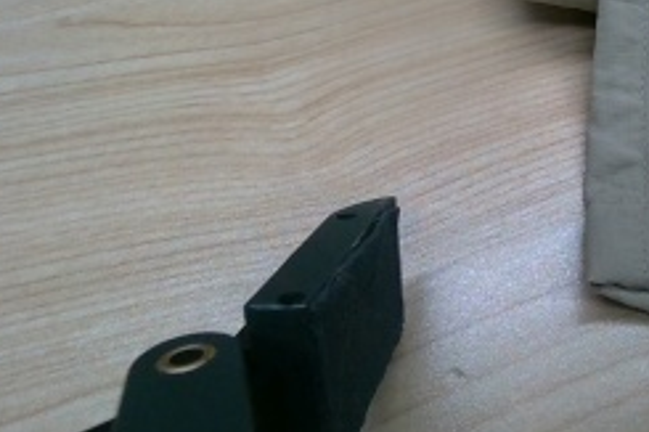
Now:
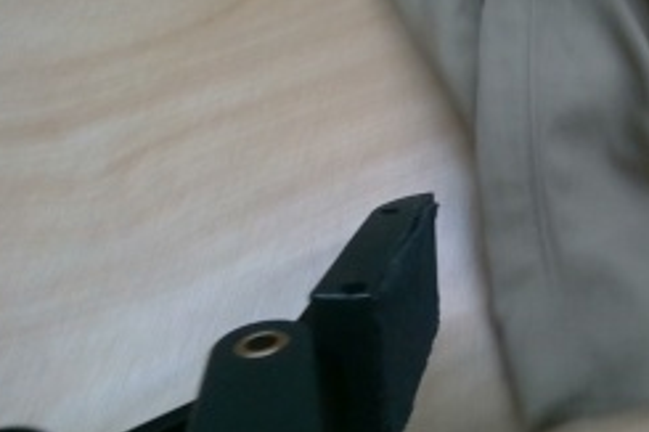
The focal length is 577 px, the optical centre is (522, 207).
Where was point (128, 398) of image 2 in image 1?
hidden
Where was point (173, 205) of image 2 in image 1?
[362, 142]
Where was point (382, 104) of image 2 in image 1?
[571, 60]
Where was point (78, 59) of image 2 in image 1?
[285, 7]
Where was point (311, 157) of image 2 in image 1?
[497, 106]
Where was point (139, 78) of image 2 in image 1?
[337, 25]
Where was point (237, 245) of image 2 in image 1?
[421, 184]
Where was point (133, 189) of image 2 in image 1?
[327, 124]
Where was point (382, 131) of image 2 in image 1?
[571, 85]
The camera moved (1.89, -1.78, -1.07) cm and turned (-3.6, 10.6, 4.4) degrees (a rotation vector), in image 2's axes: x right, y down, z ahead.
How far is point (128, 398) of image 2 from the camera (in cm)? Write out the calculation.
Same point in image 1: hidden, so can't triangulate
Estimated depth ≈ 10.8 cm
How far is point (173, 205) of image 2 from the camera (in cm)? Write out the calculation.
Same point in image 1: (362, 142)
Lens distortion: small
Without the rotation = (362, 142) rotated by (3.6, -10.6, -4.4) degrees = (231, 117)
Shift in y = 117 − 205 = -88 px
Pixels from centre = 117 − 207 = -90 px
Depth = (focal length × move down − pixels from centre × move ahead) ÷ shift = (577 × (-1.78) − (-90) × (-1.07)) ÷ (-88) = (-1027.06 − 96.3) ÷ (-88) = -1123.36 ÷ (-88) = 12.8 cm
